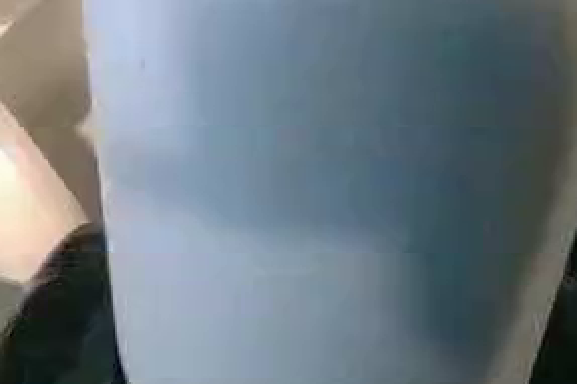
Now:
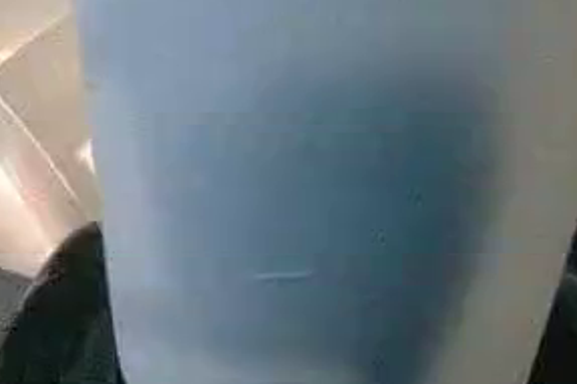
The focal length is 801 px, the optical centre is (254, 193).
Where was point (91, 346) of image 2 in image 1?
on the gripper
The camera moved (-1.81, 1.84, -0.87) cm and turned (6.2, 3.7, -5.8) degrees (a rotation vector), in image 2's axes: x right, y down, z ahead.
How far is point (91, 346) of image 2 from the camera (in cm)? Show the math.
In image 1: it moves with the camera, so can't triangulate
Depth by eye ≈ 7.1 cm
